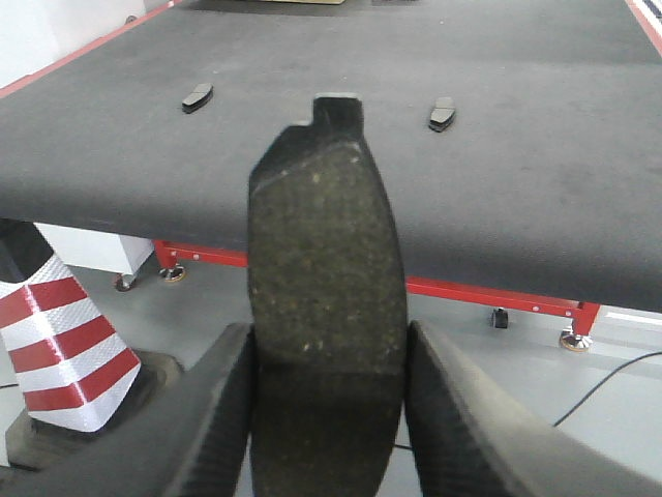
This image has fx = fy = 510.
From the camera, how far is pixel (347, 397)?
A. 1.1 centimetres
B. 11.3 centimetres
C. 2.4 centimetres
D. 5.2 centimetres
B

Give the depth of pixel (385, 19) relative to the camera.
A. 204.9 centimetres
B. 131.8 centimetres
B

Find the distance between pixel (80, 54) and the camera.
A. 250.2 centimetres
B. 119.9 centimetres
B

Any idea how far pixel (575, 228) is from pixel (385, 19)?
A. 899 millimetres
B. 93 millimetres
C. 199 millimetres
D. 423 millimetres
A

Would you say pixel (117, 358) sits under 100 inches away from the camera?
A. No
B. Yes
B

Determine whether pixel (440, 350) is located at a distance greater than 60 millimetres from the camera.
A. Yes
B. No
A

